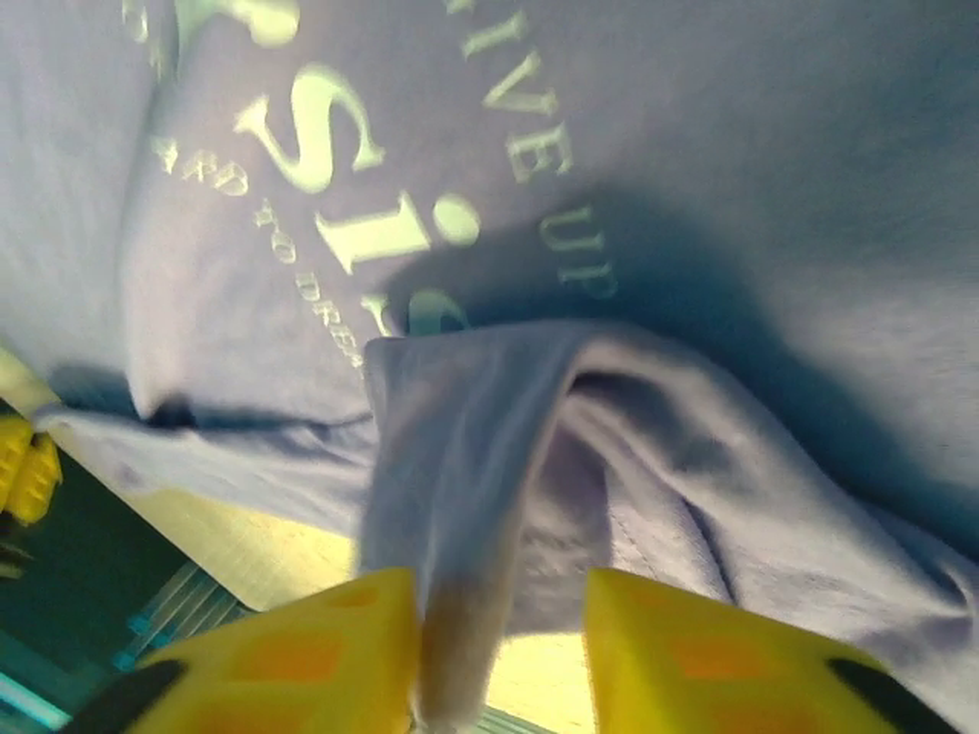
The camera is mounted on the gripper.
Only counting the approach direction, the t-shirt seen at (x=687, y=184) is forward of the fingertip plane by 0.024 meters.
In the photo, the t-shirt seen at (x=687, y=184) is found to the right of the gripper.
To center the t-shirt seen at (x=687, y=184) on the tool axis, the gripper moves 0.028 meters to the right and 0.058 meters up.
